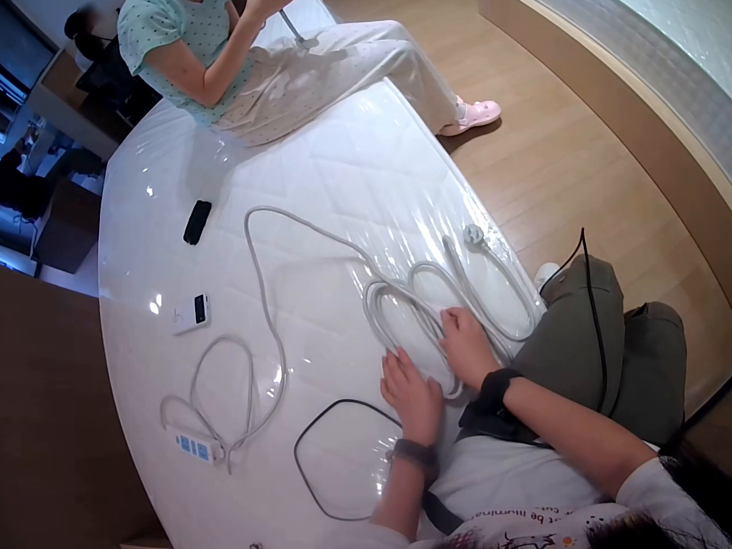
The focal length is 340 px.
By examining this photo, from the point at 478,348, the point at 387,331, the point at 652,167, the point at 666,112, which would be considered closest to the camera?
the point at 478,348

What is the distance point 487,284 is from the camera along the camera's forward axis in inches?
20.34

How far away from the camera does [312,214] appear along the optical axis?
648mm

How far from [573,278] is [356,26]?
81.4cm

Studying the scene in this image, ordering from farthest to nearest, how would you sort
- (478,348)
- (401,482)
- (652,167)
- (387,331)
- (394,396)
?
1. (652,167)
2. (387,331)
3. (394,396)
4. (478,348)
5. (401,482)

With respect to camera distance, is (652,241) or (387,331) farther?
(652,241)

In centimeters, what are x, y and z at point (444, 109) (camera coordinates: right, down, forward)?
(23.0, -52.0, 96.0)

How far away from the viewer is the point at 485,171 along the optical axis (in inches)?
42.54

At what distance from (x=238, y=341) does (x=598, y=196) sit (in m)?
1.102

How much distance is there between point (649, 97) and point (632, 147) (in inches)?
8.53

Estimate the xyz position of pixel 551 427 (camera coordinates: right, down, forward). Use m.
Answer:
(0.202, 0.177, 0.317)

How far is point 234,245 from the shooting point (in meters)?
0.713

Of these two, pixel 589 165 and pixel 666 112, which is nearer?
pixel 666 112

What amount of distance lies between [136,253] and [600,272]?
3.860 feet

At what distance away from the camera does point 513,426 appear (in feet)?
1.224

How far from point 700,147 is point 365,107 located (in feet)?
3.065

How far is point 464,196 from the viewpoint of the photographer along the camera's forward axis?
56.8 cm

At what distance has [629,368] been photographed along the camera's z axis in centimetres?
40.0

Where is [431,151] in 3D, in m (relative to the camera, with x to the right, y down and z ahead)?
(0.120, -0.236, 0.614)

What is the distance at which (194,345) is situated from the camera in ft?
2.281

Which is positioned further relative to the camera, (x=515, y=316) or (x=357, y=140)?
(x=357, y=140)

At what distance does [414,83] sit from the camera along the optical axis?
77.4 centimetres

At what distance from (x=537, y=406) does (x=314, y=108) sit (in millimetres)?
725
